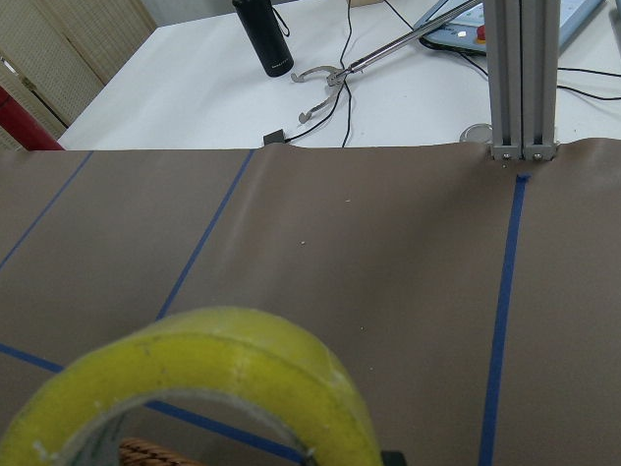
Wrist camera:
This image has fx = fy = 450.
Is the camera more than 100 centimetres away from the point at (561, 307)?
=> no
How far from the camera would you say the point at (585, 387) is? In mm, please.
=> The camera is 366 millimetres from the point at (585, 387).
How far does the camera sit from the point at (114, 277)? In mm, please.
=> 660 millimetres, roughly.
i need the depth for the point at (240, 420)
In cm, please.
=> Somewhere near 45.5 centimetres.
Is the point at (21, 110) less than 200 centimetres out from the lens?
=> yes
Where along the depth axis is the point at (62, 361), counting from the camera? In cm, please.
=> Somewhere near 59.7 centimetres.
